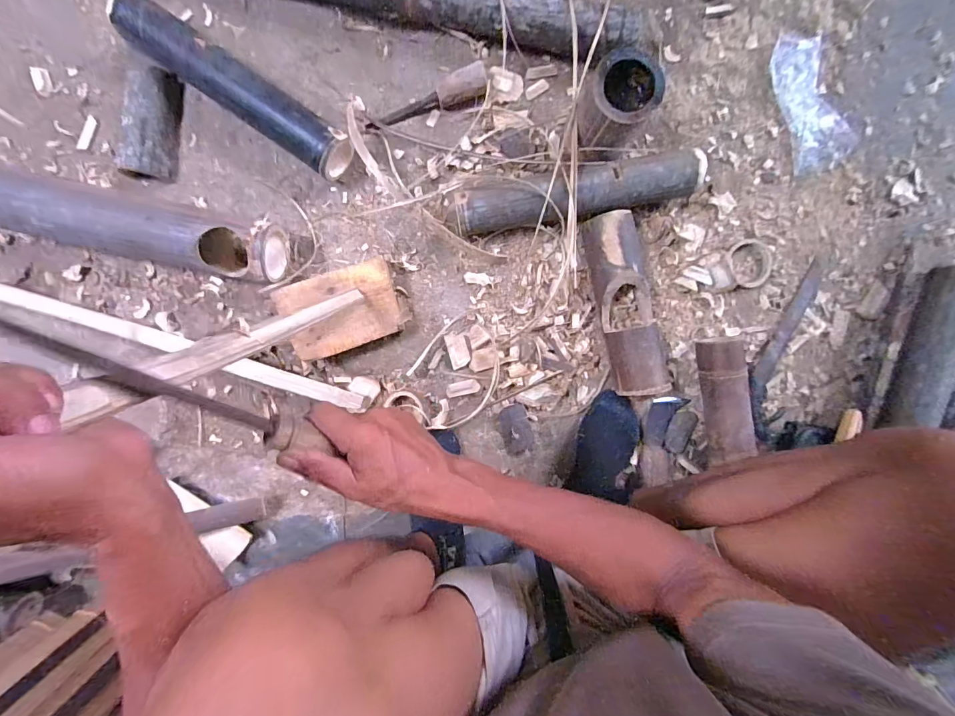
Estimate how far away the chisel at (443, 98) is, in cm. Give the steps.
Opposite edges: (379, 124), (487, 70)
True size ≈ 18.6 cm
Size in pixels = √((487 − 379)² + (124 − 70)²) = 121 px
Focal length ≈ 410 px
Distance = focal length × true size ÷ size in pixels = 410 × 18.6 ÷ 121 = 63.0 cm
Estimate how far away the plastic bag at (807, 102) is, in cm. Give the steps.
Opposite edges: (794, 34), (829, 169)
True size ≈ 22.9 cm
Size in pixels = √((829 − 794)² + (169 − 34)²) = 139 px
Distance = focal length × true size ÷ size in pixels = 410 × 22.9 ÷ 139 = 67.5 cm
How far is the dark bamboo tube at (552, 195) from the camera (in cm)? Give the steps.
Opposite edges: (446, 213), (707, 172)
True size ≈ 40.1 cm
Size in pixels = √((707 − 446)² + (213 − 172)²) = 264 px
Distance = focal length × true size ÷ size in pixels = 410 × 40.1 ÷ 264 = 62.3 cm
